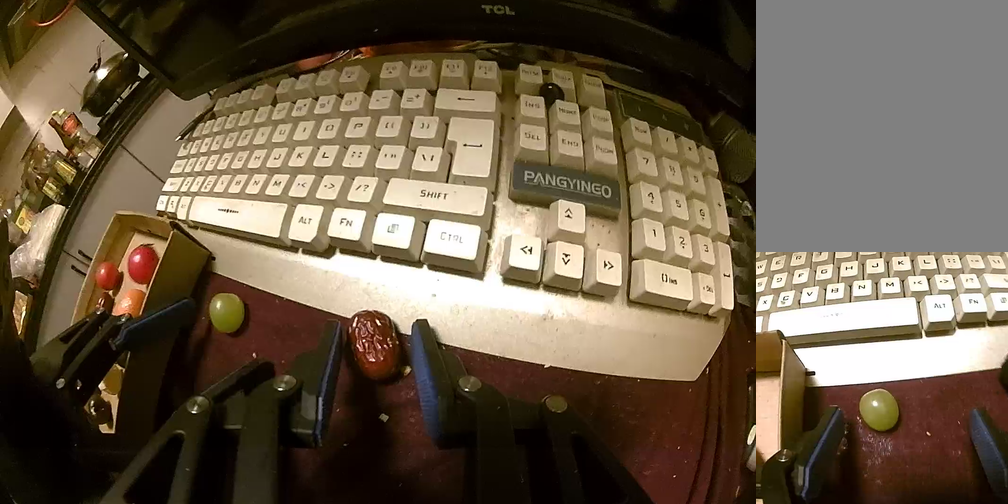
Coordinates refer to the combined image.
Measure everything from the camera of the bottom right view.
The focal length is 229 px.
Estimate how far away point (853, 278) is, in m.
0.15
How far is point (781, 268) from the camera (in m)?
0.15
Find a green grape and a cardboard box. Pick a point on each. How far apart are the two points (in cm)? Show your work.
Green grape: at (878, 409), depth ≈ 11.8 cm
Cardboard box: at (790, 373), depth ≈ 11.1 cm
Difference in the image plane ≈ 5.1 cm
Depth difference = 11.8 - 11.1 = 0.7 cm
Total distance = √(difference in the image plane² + depth difference²) = √(5.1² + 0.7²) = 5.1 cm
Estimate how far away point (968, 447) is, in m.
0.12
